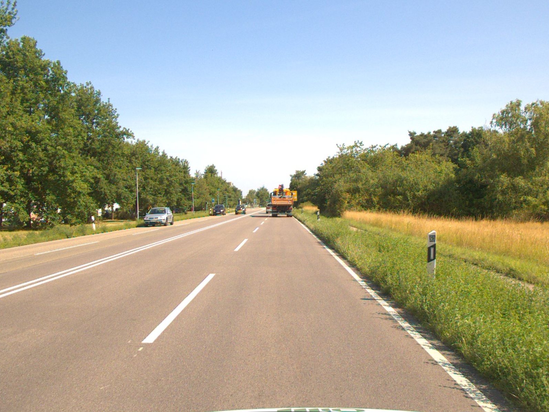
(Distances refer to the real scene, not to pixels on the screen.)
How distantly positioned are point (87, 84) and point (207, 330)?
5870cm

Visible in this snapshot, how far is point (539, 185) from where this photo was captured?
47067 millimetres

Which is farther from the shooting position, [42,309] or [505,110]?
[505,110]

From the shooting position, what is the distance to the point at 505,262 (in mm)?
13744

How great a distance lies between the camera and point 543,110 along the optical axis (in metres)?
46.7

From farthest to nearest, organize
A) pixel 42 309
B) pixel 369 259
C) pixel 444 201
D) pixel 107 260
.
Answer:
pixel 444 201 → pixel 107 260 → pixel 369 259 → pixel 42 309

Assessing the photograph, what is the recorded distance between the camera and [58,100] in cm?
4436

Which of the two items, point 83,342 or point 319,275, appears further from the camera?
point 319,275

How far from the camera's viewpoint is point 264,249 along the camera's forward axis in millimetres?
18673

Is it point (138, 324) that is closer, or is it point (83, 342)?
point (83, 342)

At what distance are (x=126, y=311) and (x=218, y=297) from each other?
5.61ft

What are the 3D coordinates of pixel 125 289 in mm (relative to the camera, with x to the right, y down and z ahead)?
(-2649, 1423, 9936)

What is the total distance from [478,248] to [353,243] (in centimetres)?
431

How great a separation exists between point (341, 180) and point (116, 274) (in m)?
58.0

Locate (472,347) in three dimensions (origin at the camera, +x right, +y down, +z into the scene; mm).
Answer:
(2009, 1373, 5572)

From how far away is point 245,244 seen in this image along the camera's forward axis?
20.9 meters

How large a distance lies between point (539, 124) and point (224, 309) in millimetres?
45996

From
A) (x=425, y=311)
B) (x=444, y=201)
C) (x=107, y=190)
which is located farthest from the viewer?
(x=107, y=190)

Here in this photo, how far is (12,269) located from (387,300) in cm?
998

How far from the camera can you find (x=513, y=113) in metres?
51.9

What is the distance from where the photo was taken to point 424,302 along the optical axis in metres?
7.21

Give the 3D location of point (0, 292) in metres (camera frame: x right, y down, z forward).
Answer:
(-4.80, 1.43, 9.88)

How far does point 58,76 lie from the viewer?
44.1m
